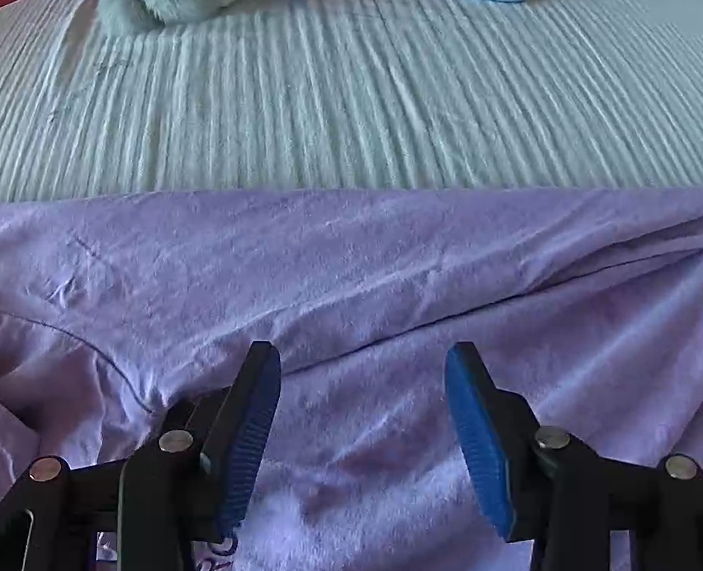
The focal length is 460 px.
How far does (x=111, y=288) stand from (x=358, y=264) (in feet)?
0.308

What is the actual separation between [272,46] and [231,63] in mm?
25

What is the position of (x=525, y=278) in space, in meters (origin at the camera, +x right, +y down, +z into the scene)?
(0.058, -0.002, 0.144)

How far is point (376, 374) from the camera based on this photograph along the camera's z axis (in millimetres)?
144

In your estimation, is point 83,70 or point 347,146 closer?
point 347,146

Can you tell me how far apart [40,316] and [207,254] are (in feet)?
0.254

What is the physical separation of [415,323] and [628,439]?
0.086 m

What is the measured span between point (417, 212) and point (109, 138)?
0.526 feet

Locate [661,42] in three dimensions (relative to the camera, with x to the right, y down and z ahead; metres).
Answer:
(0.219, -0.163, 0.230)

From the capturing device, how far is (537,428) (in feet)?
0.274

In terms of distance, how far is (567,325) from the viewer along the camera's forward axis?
0.148 meters

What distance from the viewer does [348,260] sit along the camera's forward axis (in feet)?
0.506

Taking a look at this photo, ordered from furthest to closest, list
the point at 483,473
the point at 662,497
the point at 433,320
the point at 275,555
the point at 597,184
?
the point at 597,184, the point at 433,320, the point at 275,555, the point at 483,473, the point at 662,497

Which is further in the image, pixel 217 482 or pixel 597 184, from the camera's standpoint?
pixel 597 184

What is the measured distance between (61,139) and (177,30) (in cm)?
9.8

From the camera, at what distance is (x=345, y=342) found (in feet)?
0.475

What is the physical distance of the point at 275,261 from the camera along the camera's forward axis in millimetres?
156

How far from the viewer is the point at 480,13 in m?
0.233

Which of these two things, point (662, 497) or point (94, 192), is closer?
point (662, 497)

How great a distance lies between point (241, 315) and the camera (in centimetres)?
14.8

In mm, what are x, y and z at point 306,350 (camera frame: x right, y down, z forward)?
(-14, 21, 144)

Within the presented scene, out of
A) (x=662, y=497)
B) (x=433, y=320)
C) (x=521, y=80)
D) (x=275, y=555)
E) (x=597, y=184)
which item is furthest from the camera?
(x=521, y=80)

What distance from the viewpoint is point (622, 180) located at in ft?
0.604
